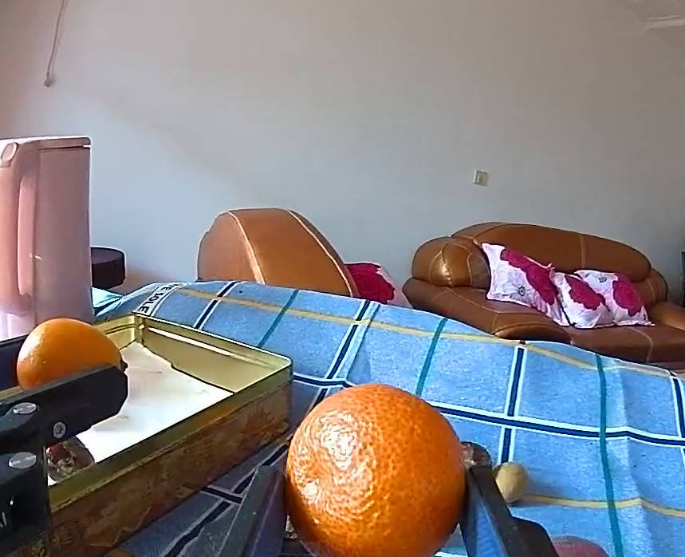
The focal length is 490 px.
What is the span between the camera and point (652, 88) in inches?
127.28

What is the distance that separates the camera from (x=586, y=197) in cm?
320.3

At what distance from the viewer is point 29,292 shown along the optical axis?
426 mm

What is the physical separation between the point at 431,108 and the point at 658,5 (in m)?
2.24

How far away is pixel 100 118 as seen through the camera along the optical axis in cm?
224.1

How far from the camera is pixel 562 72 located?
2.97 meters

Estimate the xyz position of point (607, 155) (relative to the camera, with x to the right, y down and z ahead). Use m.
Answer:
(1.936, -0.984, 3.201)

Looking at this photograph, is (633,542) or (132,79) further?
(132,79)

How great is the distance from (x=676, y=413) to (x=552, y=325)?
1.99m

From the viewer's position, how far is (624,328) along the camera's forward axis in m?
2.44

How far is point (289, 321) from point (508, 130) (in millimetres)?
2880

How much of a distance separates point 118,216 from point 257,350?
7.610 ft

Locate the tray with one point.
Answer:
(205, 398)

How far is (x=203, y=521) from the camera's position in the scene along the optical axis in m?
0.24

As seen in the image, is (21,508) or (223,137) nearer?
(21,508)

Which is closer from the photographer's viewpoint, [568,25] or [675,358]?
[675,358]

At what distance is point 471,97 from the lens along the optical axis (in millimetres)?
2829

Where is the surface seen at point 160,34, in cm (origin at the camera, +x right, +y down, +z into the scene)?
(-95.6, -131.3, 223.8)
